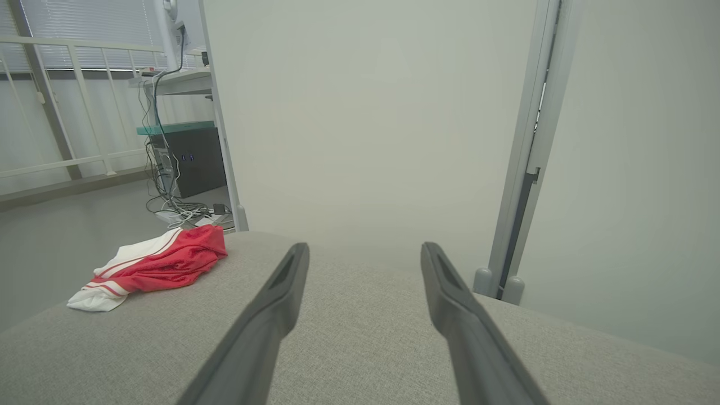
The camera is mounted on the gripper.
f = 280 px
> Which has the larger distance to the camera, point (193, 233) or point (349, 104)? Answer in JSON.
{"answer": "point (349, 104)"}
> Depth comparison between point (641, 230) and the garment @ (152, 264): which is farther? Answer in JSON.
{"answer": "point (641, 230)"}
> What's the straight distance from point (193, 233) over to point (135, 26)? I need it in cm. Answer in JSON.
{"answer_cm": 311.0}
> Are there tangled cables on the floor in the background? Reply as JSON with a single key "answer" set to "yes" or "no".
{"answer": "yes"}
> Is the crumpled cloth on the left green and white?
No, it's red and white.
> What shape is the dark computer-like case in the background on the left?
It is a rectangular box.
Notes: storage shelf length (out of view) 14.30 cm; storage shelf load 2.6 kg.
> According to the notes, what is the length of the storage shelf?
The storage shelf is 14.30 cm long.
> The garment @ (152, 264) and point (509, 151): distance? I need it in cm. Answer in JSON.
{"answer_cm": 68.5}
